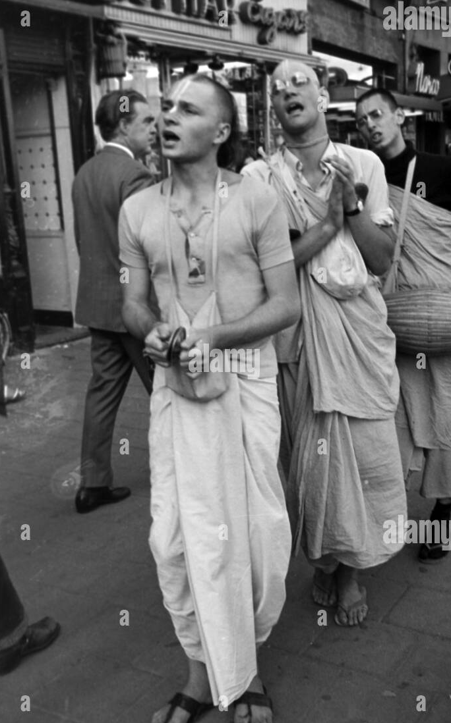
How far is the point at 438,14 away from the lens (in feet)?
66.2

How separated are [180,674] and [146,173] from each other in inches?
104

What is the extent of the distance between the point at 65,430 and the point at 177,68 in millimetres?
6328

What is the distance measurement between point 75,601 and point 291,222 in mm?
1724

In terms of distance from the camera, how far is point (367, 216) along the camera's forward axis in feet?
9.87

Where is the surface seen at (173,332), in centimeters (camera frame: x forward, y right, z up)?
(233, -14, 8)

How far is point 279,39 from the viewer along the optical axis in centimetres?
1283

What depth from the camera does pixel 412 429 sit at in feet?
12.3

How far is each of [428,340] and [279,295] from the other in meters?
1.08

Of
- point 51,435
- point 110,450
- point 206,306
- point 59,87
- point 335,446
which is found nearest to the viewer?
point 206,306

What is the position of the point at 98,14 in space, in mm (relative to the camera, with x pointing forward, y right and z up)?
(8545, -1225, 3354)

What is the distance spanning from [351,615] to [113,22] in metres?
7.58

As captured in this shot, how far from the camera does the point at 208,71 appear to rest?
1130 centimetres

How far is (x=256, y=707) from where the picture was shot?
8.57 feet

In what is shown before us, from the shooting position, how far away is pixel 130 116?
4.64m

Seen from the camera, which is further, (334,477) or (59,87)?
(59,87)

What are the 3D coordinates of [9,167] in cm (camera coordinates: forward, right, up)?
(803, -197, 177)

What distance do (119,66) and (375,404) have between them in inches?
271

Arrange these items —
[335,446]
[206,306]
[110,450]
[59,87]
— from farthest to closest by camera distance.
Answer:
[59,87], [110,450], [335,446], [206,306]

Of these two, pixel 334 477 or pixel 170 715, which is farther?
pixel 334 477

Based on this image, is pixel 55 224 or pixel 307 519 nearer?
pixel 307 519

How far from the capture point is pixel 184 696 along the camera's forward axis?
2658 mm

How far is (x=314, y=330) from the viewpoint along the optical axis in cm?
303
